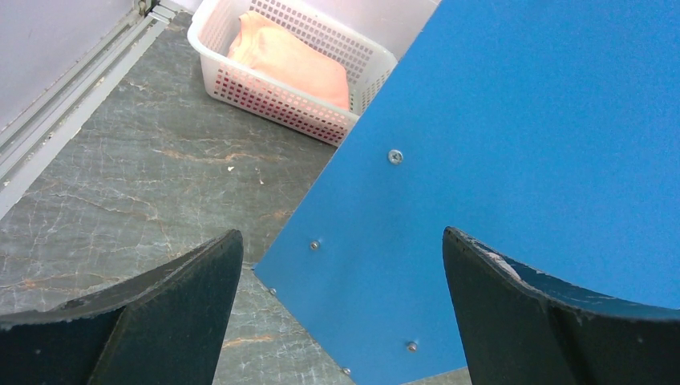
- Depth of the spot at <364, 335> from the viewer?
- 0.35 m
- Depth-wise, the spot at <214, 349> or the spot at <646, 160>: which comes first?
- the spot at <214, 349>
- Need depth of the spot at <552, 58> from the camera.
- 0.16 m
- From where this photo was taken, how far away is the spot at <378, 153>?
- 0.24 m
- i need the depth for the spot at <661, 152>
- 0.15 m
